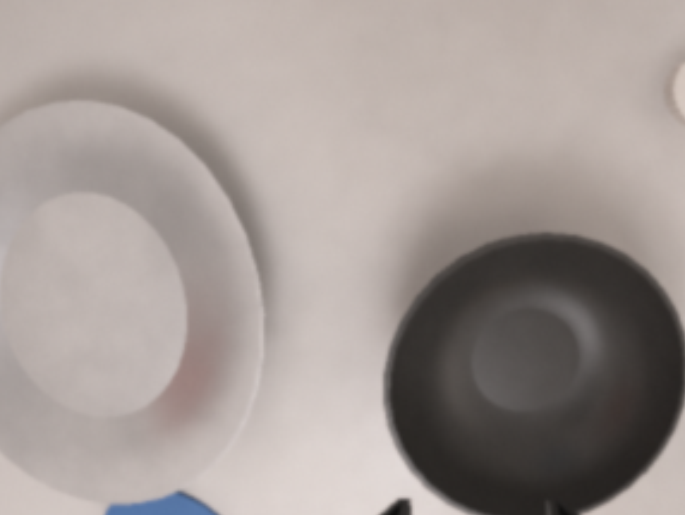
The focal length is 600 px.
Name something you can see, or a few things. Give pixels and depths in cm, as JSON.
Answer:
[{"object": "plate", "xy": [97, 303], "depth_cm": 32.5}, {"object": "bowl", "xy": [535, 377], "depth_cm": 30.3}]

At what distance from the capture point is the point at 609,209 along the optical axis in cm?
28.8

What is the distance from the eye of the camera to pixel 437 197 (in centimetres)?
29.8

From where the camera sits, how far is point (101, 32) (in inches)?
12.00

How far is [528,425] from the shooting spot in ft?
1.006

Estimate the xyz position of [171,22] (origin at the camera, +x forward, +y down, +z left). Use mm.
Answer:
(300, -125, 96)

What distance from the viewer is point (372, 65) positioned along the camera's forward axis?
292 millimetres

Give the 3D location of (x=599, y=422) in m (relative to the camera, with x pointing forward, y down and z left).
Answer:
(0.292, 0.089, -0.138)

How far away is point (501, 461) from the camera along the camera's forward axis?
0.985 feet

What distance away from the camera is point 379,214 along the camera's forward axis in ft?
0.994

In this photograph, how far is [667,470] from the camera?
1.005ft
